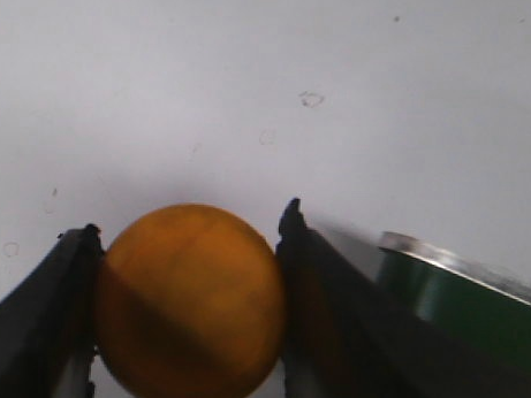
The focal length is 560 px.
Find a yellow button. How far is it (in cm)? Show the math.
Location: (190, 307)
Edge pixels: (96, 309), (283, 309)
Size in pixels = 283 - 96 = 187 px
Actual size: about 3.7 cm
Depth = focal length * actual size / size in pixels = 560 * 3.7 / 187 = 11.1 cm
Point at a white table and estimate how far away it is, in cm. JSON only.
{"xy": [164, 25], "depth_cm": 22.3}
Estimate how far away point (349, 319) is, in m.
0.085
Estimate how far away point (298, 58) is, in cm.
22.5
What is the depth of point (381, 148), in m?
0.222
